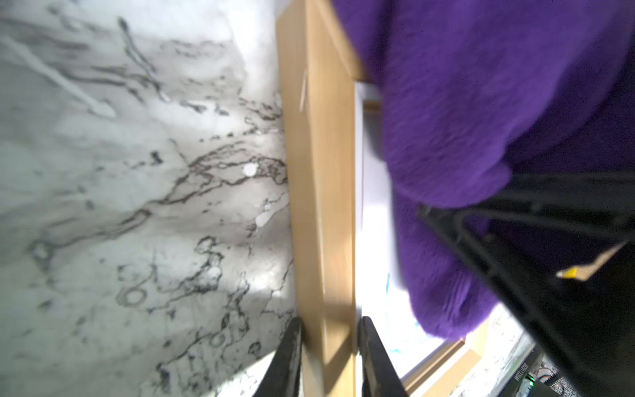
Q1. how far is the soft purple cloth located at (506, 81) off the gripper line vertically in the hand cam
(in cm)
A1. 8.7 centimeters up

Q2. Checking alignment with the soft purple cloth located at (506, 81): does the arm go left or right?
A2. right

